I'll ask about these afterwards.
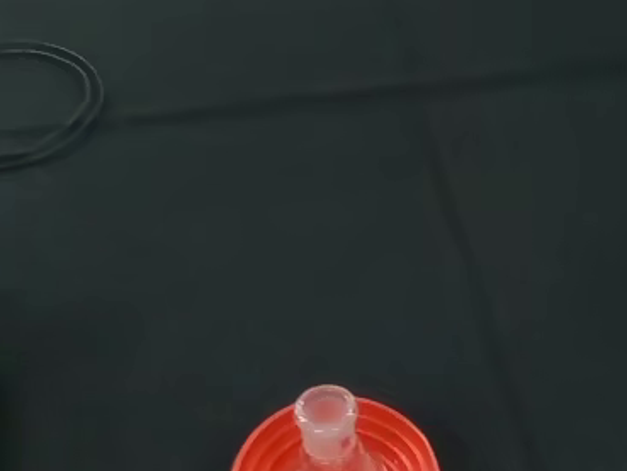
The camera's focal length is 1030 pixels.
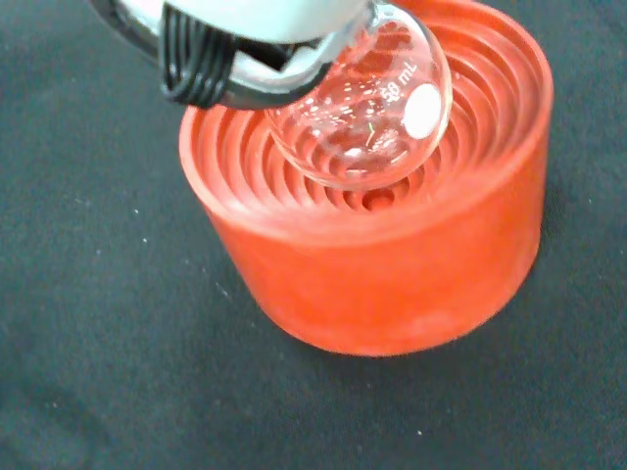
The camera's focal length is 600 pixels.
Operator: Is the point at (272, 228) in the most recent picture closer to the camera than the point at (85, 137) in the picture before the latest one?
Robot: Yes
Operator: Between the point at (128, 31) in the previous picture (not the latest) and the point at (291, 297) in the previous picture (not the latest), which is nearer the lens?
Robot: The point at (291, 297) in the previous picture (not the latest)
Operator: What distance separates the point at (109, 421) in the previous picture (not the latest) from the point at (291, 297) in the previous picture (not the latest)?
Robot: 0.126 meters
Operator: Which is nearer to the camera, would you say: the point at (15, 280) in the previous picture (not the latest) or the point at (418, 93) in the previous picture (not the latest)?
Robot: The point at (15, 280) in the previous picture (not the latest)
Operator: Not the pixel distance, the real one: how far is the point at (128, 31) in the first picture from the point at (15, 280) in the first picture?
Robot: 0.272 meters
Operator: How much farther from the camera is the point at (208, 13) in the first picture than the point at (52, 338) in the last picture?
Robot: 0.652 meters
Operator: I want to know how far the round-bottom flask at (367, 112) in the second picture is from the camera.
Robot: 0.143 meters
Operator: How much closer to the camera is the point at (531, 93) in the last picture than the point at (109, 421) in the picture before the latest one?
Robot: 0.412 meters
